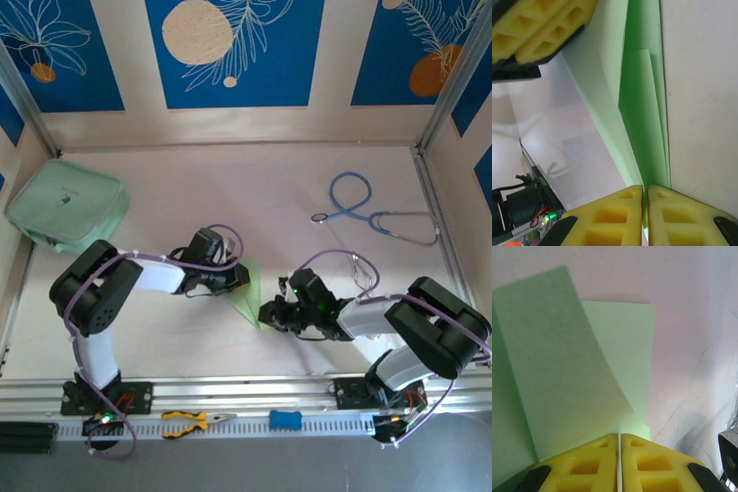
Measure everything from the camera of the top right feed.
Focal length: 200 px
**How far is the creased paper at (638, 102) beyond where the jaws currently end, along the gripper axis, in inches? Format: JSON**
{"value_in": 0.5}

